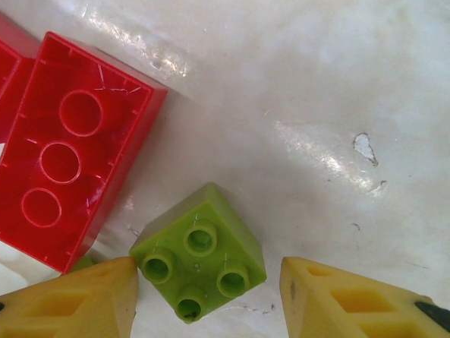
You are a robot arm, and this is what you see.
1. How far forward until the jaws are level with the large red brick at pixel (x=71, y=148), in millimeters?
~8 mm
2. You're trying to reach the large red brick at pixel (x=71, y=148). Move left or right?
Left
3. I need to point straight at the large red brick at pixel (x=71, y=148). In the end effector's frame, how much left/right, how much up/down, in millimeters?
Left 39 mm, then up 39 mm
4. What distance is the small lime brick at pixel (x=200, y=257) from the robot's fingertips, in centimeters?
~1.0 cm
